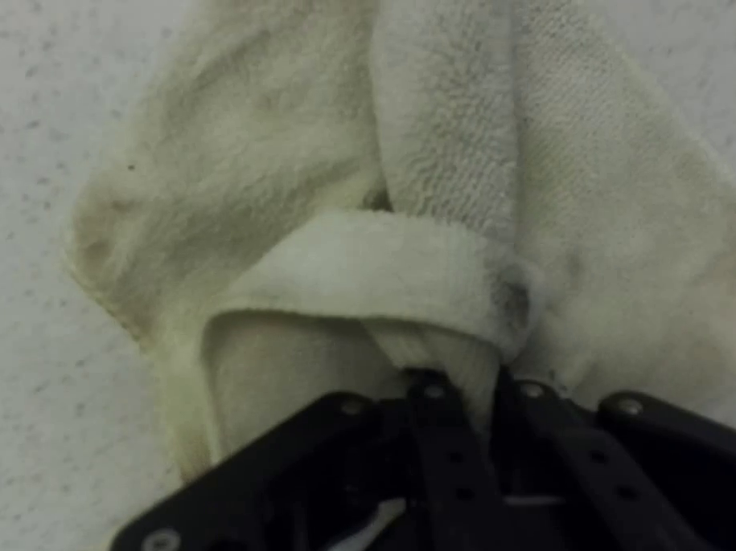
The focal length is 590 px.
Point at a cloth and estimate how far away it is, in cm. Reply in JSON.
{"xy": [407, 185], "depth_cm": 14.0}
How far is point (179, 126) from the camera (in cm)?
14.8
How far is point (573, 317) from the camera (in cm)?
16.9
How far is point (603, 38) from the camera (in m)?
0.153
